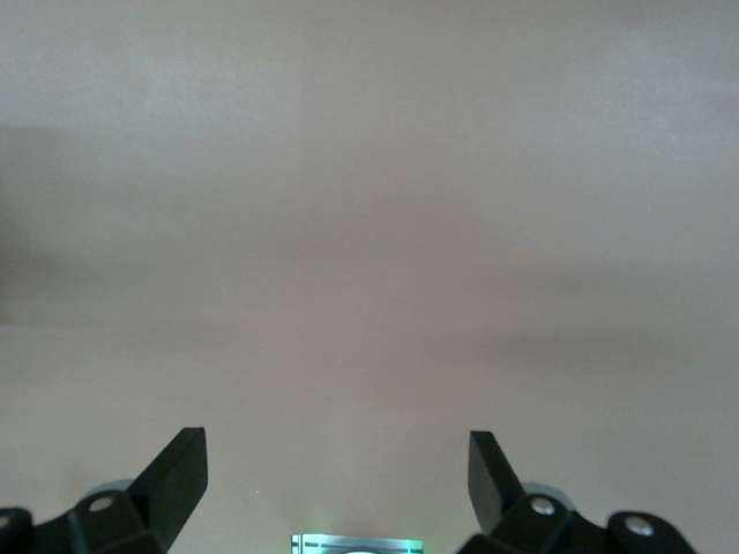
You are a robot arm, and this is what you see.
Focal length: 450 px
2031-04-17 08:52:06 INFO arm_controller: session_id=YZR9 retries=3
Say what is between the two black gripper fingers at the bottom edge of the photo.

a shiny, teal-tinted object

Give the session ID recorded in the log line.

YZR9

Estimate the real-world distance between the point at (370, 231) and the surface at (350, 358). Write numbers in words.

seventeen centimetres

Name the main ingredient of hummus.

chickpeas

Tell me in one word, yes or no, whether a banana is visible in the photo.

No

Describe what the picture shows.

Two black gripper fingers reach in from the bottom of the view in front of a plain, pale greyish surface, with a shiny teal-tinted object partly visible between them.

